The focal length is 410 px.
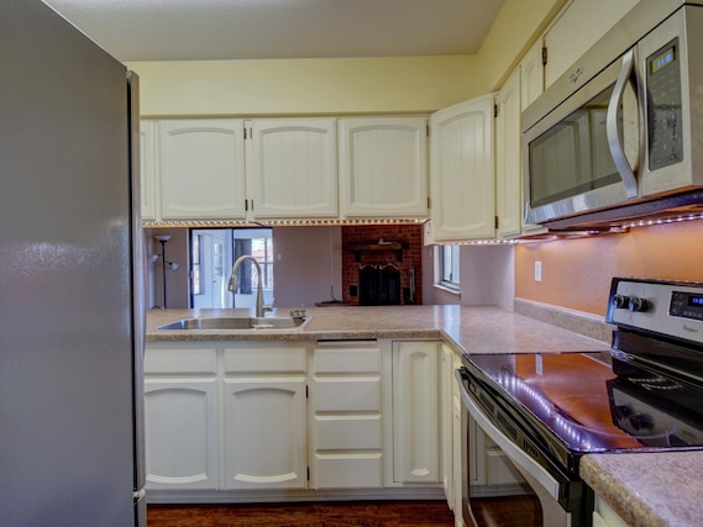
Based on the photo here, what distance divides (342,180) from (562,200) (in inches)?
55.5

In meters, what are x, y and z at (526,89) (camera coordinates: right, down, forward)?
(0.71, -0.70, 1.63)

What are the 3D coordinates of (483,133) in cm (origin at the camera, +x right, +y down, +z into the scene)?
(65, -64, 199)

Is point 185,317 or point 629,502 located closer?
point 629,502

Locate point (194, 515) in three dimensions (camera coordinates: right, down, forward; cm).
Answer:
(-74, 119, 197)

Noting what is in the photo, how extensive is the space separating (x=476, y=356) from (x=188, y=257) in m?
5.78

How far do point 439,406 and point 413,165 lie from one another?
131cm

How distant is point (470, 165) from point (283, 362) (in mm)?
1334

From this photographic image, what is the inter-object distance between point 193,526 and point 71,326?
1.61 meters

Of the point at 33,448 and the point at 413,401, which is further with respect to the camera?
the point at 413,401

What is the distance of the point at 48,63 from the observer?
0.67 meters

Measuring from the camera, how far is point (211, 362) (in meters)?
1.94

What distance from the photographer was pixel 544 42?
1.49 m

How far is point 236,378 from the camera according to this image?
1.94 m

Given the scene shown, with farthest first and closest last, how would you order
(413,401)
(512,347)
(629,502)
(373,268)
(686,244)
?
1. (373,268)
2. (413,401)
3. (512,347)
4. (686,244)
5. (629,502)

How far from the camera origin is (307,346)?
193cm

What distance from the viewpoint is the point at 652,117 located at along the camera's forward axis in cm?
78

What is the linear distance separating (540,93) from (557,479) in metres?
1.35

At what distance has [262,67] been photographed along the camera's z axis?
7.88ft

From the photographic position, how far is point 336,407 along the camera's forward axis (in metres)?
1.92

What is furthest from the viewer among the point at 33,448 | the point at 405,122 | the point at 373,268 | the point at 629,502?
the point at 373,268

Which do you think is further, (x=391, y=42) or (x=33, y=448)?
(x=391, y=42)

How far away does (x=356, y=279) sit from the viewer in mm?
6138
